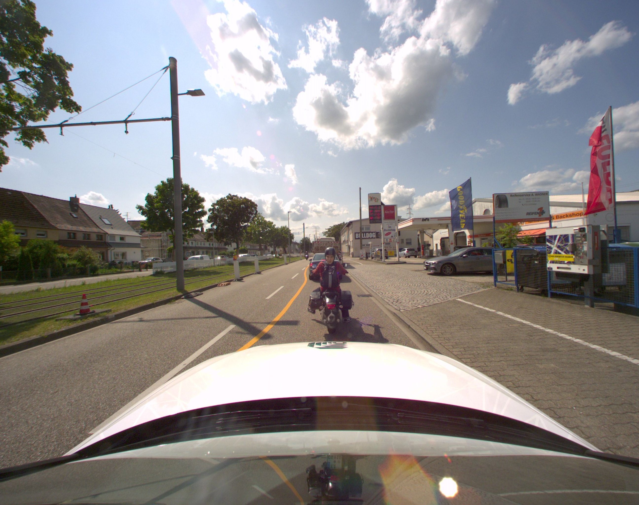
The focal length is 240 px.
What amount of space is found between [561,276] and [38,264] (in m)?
37.5

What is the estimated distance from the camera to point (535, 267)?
6608 millimetres

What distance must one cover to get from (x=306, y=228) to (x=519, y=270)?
6427 centimetres

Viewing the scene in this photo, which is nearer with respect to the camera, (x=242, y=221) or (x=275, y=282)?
(x=275, y=282)

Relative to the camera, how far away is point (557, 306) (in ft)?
17.3

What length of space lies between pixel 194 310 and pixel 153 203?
2198cm

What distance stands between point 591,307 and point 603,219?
78.9 feet

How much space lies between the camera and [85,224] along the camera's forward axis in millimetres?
34761

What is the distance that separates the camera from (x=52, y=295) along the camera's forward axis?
36.1ft

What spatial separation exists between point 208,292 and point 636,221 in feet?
109

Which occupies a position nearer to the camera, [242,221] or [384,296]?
[384,296]

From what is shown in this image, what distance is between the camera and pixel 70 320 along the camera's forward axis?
227 inches

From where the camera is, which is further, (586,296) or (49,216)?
(49,216)

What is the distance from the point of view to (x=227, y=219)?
3888 cm

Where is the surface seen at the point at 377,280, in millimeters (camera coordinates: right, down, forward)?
(2630, 1436, 11729)

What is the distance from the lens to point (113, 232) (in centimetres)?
3812

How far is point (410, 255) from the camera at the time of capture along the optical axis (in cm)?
3515

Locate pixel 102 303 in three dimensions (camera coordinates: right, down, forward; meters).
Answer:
(-7.82, 1.82, 8.46)

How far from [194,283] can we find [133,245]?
37539 millimetres

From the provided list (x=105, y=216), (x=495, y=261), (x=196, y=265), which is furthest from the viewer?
(x=105, y=216)

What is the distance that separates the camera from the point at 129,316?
656cm

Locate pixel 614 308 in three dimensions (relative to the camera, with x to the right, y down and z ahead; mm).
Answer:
(6041, 1174, 4966)

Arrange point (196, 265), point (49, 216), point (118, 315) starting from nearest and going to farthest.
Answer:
1. point (118, 315)
2. point (196, 265)
3. point (49, 216)
